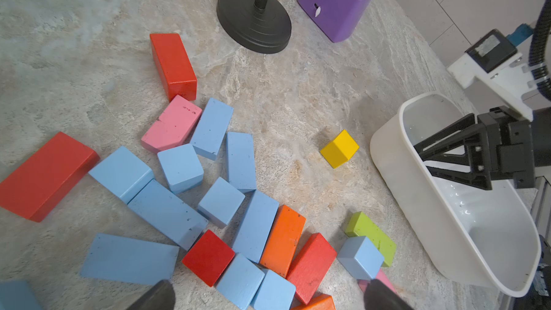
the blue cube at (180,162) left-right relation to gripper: left
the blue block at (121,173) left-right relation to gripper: left
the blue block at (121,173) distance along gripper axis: 7.3 centimeters
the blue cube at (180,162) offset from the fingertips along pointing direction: 9.2 centimeters
